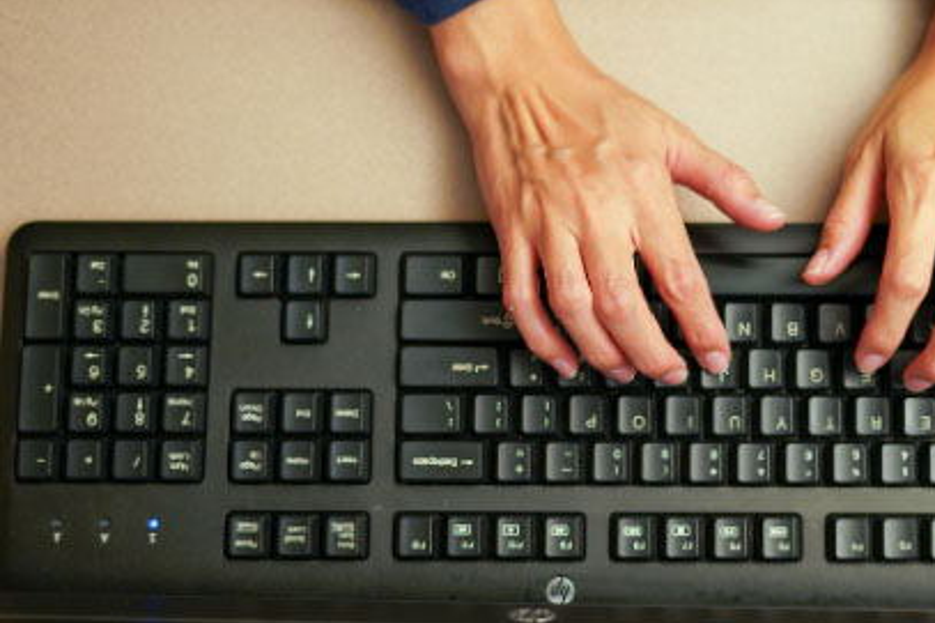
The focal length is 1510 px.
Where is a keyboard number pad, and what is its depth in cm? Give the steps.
Pixel: (116, 366)
Opposite edges: (95, 481), (132, 254)
Size in the image = √((132 − 95)² + (481 − 254)²) = 230 px
True size ≈ 9.5 cm
Distance from the camera = focal length × true size ÷ size in the image = 1510 × 9.5 ÷ 230 = 62.4 cm
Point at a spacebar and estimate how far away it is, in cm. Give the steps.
Pixel: (782, 277)
Opposite edges: (706, 274), (876, 281)
Size in the image = √((876 − 706)² + (281 − 274)²) = 170 px
True size ≈ 7.0 cm
Distance from the camera = focal length × true size ÷ size in the image = 1510 × 7.0 ÷ 170 = 62.2 cm
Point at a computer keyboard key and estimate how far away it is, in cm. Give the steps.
Pixel: (456, 320)
Opposite edges: (400, 318), (518, 329)
Size in the image = √((518 − 400)² + (329 − 318)²) = 119 px
True size ≈ 4.9 cm
Distance from the camera = focal length × true size ÷ size in the image = 1510 × 4.9 ÷ 119 = 62.2 cm
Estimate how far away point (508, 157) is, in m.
0.629
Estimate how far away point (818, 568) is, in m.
0.614
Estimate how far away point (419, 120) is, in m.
0.661
